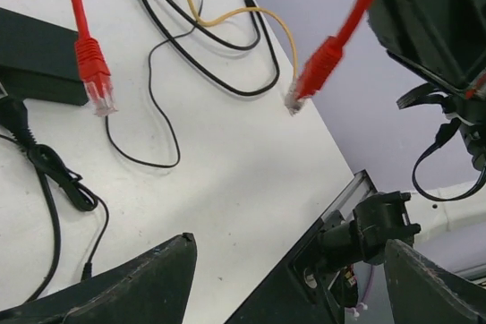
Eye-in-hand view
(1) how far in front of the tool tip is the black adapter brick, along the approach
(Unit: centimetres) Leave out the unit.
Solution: 18.9
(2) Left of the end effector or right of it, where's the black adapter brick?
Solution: left
